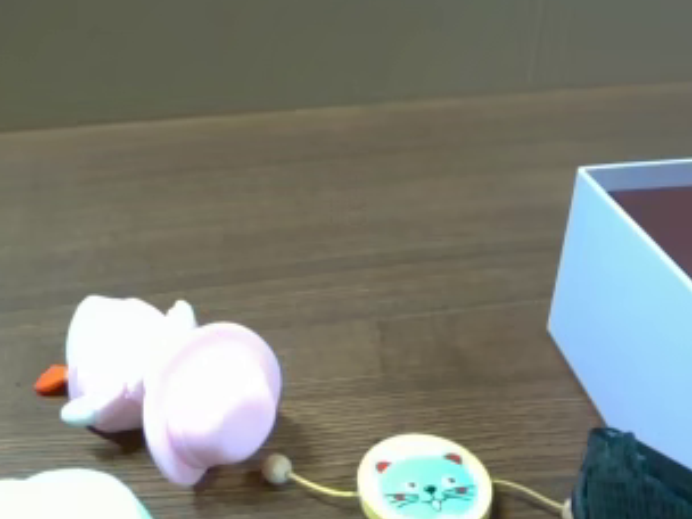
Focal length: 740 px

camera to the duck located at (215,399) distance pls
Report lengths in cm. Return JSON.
{"result_cm": 27.6}

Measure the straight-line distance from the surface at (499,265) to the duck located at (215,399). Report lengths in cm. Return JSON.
{"result_cm": 21.5}

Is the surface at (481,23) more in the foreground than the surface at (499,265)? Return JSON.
{"result": false}

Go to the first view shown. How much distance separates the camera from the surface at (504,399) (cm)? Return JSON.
{"result_cm": 35.1}

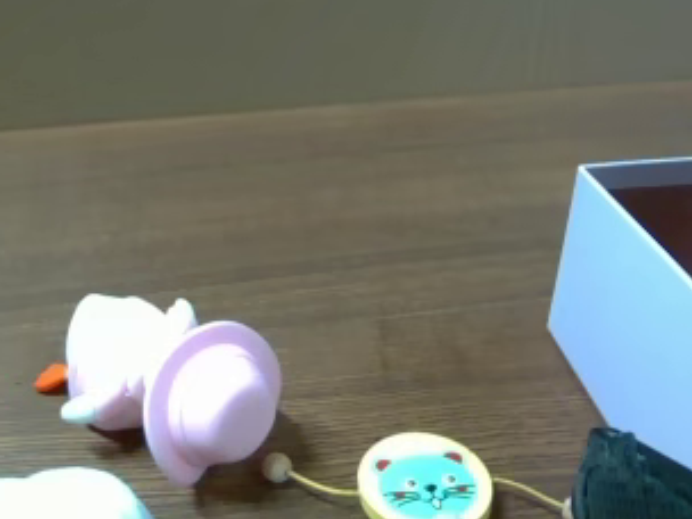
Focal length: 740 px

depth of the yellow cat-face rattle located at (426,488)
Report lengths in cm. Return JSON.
{"result_cm": 29.6}

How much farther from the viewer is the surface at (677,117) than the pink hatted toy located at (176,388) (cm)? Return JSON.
{"result_cm": 32.4}

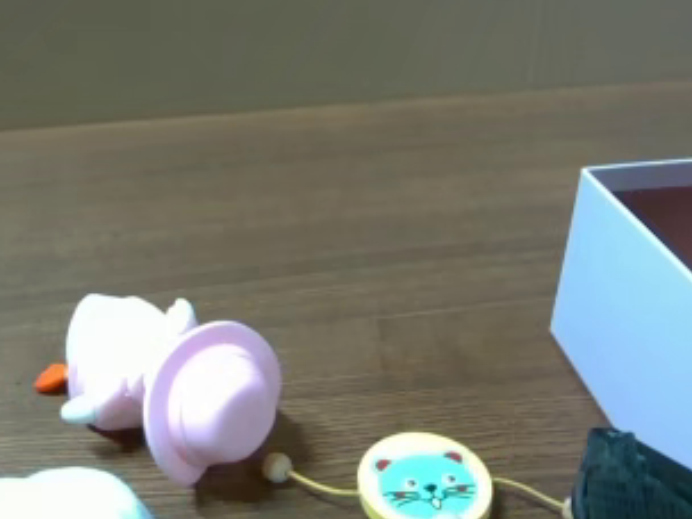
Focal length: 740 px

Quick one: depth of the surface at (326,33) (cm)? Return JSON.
{"result_cm": 58.7}

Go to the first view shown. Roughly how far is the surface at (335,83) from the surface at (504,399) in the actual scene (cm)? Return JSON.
{"result_cm": 34.4}

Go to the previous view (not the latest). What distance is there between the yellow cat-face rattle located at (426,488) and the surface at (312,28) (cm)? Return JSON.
{"result_cm": 39.8}

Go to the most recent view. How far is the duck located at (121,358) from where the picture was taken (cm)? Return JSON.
{"result_cm": 30.6}

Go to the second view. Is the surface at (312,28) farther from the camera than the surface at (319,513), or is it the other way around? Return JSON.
{"result": "surface at (312,28)"}

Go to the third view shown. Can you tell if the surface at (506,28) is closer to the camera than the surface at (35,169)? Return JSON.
{"result": false}

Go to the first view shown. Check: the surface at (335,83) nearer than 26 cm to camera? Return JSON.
{"result": false}

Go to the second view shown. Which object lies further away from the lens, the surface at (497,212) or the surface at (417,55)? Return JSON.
{"result": "surface at (417,55)"}

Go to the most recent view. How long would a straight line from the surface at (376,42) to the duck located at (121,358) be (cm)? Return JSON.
{"result_cm": 38.5}

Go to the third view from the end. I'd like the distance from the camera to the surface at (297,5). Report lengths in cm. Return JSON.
{"result_cm": 57.0}

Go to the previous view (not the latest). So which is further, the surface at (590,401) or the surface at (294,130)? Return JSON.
{"result": "surface at (294,130)"}

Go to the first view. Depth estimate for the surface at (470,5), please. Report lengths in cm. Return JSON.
{"result_cm": 59.7}

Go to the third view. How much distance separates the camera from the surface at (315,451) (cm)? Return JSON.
{"result_cm": 32.0}

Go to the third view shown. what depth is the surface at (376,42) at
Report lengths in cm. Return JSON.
{"result_cm": 60.0}

